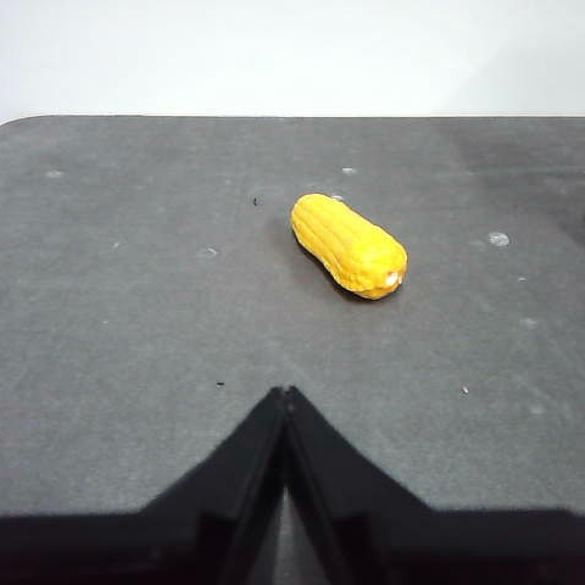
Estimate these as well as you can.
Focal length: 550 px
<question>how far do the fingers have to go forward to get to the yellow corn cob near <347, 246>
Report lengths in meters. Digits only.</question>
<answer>0.250</answer>
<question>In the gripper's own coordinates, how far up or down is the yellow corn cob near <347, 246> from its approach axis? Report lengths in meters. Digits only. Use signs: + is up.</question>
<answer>-0.029</answer>
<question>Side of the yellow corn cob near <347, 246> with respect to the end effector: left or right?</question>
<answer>right</answer>
